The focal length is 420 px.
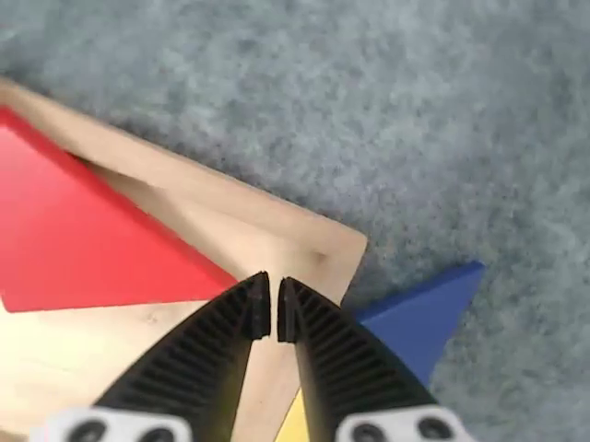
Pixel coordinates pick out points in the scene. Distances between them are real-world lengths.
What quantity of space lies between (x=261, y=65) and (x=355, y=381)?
0.089 m

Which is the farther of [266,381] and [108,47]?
[266,381]

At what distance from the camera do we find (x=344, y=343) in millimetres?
96

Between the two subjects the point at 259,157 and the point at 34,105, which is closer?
the point at 34,105

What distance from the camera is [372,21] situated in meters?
0.122

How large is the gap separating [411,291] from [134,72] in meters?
0.111

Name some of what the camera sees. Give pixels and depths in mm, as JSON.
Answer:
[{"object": "dark blue triangle", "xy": [424, 314], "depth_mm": 141}, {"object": "red triangle", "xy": [84, 231], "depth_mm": 117}]

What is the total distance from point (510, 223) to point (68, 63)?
0.145m

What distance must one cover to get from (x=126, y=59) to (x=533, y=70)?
0.121 m

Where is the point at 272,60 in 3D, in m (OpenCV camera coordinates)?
(-0.005, -0.046, 0.122)

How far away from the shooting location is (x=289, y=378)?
0.467ft

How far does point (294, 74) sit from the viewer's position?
0.407 ft

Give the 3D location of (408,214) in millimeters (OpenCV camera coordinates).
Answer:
(39, -1, 138)

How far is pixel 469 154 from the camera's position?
134mm

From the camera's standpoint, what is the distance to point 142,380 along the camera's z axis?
8.4cm

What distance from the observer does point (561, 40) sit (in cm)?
12.8

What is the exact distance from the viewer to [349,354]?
3.64 inches
